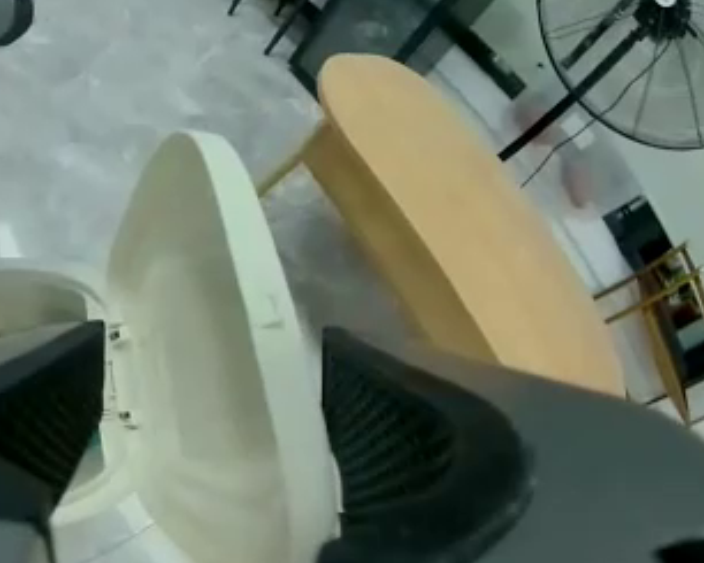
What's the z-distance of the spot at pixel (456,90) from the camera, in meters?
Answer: Approx. 1.498 meters
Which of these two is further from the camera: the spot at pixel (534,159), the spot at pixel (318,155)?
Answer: The spot at pixel (534,159)
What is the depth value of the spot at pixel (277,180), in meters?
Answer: Approx. 0.684 meters
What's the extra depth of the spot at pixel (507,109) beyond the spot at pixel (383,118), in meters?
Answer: Approx. 0.838 meters
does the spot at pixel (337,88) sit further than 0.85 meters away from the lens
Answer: No
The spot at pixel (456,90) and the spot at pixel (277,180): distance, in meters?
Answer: Approx. 1.221 meters
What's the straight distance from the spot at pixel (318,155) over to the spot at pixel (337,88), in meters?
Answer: Approx. 0.117 meters
